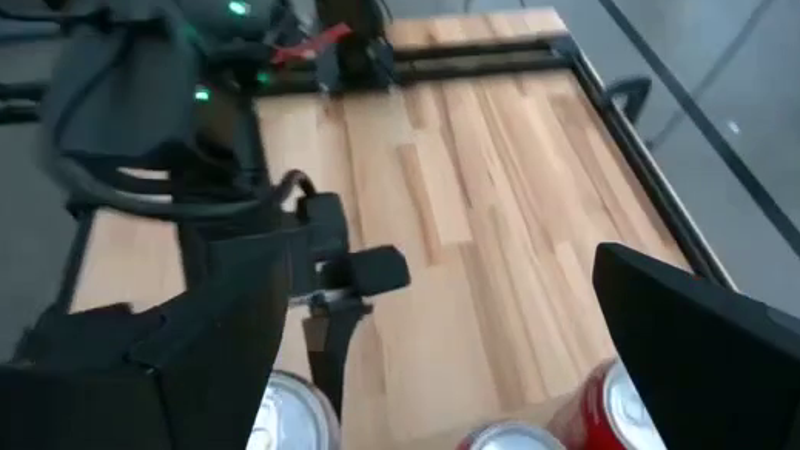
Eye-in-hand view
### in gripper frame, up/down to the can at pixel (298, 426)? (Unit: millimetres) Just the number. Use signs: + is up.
-111

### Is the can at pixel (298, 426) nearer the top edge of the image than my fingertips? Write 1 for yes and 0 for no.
0

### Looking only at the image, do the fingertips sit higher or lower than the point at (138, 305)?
higher

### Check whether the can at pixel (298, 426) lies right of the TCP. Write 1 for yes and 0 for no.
0

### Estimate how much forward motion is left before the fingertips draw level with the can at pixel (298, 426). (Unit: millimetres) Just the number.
58

